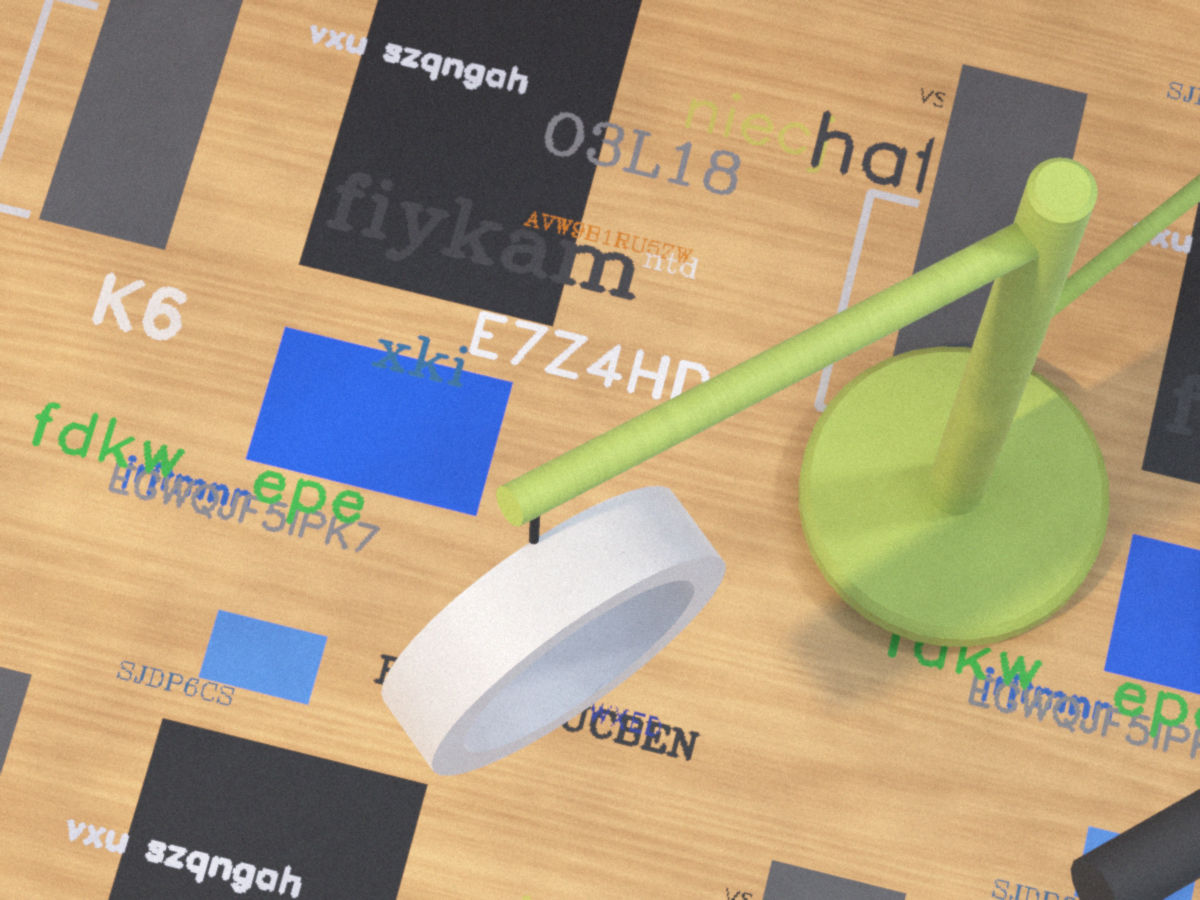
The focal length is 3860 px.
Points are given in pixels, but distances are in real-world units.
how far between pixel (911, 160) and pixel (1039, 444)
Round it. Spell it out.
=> Eleven centimetres.
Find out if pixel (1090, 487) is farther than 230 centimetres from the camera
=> Nope.
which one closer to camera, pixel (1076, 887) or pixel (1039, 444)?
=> Pixel (1076, 887).
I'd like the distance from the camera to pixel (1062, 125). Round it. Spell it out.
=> One hundred thirty-one centimetres.
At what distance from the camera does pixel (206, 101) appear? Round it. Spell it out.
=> One hundred thirty centimetres.
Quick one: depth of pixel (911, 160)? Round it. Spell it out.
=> One hundred thirty centimetres.
